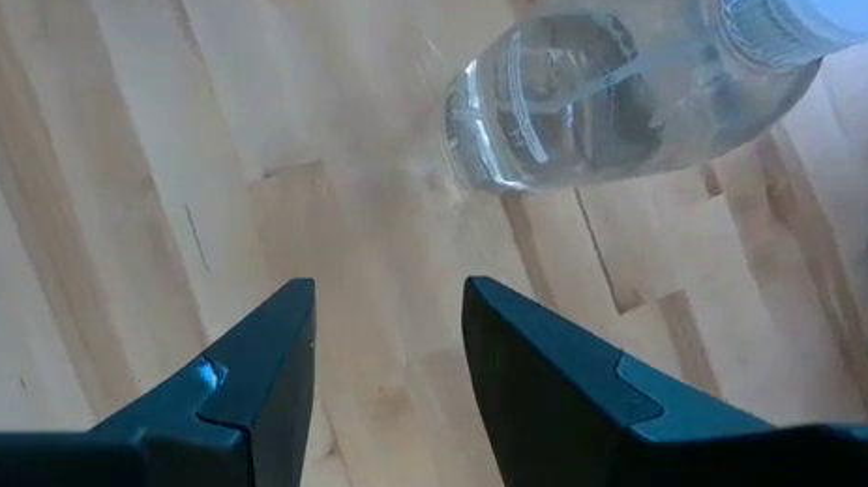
**How should the TCP move vertically in its camera image, up or down, to point straight at the bottle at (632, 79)? Return JSON.**
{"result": "up"}

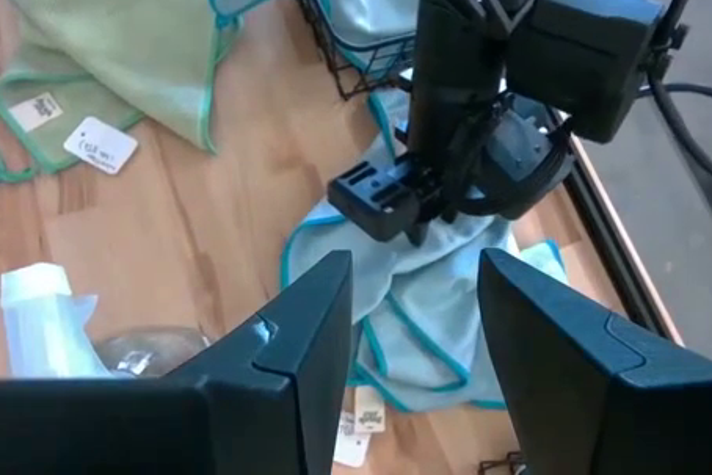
**How should the TCP move vertically in its camera image, up or down, to point straight at the bottle at (54, 320)? Return JSON.**
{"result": "down"}

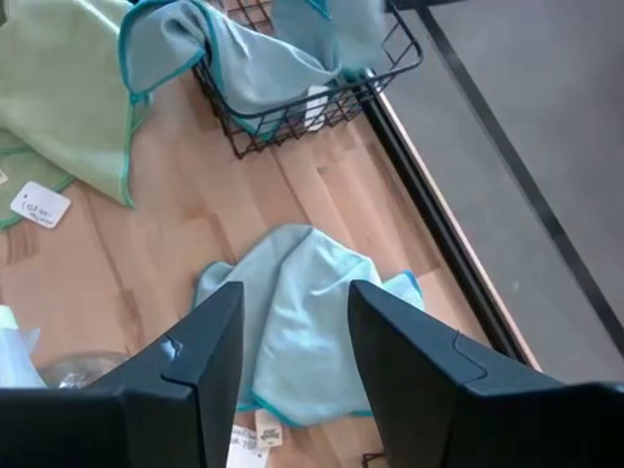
**How should the TCP move vertically in its camera image, up or down, to point straight at the crumpled light blue towel at (302, 306)? Return JSON.**
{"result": "down"}

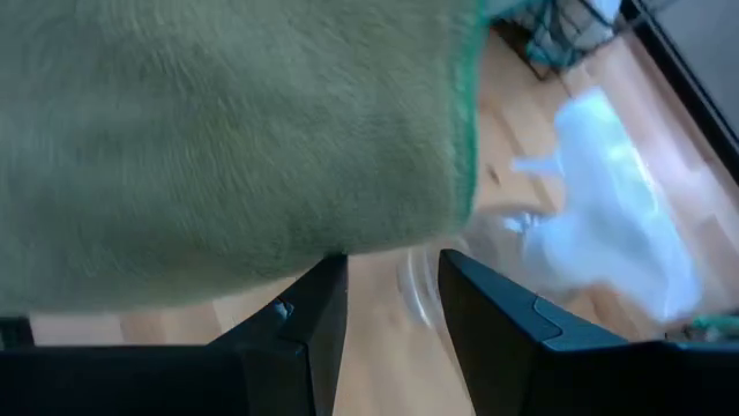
**How should the TCP move vertically in its camera image, up or down, to point straight at the towel at (231, 138)? Return JSON.**
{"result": "up"}

